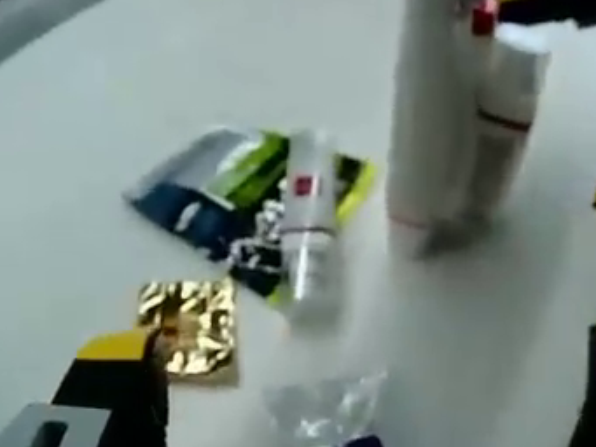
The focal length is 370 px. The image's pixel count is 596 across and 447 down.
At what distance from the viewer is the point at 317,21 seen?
1.453 ft

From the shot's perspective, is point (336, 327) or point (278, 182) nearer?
point (336, 327)

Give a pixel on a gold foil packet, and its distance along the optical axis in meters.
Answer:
(189, 325), 0.197 meters

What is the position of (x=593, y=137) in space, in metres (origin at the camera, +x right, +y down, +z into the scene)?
(0.257, -0.069, 0.244)

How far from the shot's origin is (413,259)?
0.671ft

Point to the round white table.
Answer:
(32, 182)

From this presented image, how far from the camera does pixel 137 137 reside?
1.048 feet

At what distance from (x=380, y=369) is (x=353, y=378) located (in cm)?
1.3

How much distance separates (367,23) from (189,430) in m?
0.470

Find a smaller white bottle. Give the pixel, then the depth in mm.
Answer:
(310, 227), 193 mm

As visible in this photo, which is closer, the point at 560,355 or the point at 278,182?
the point at 560,355

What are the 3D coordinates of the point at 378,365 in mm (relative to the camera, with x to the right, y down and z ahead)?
(37, 71, 171)

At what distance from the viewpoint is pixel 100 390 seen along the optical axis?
7.9cm

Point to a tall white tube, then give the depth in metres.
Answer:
(434, 58), 0.108 metres

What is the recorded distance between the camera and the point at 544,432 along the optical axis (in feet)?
0.422

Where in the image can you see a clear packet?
(338,446)

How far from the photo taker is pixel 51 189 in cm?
29.1

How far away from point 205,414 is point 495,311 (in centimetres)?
15.9

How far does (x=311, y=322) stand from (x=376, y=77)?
248mm

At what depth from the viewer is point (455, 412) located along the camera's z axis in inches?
5.81

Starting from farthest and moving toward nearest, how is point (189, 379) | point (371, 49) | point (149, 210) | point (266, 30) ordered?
point (266, 30), point (371, 49), point (149, 210), point (189, 379)

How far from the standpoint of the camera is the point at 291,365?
0.177 meters
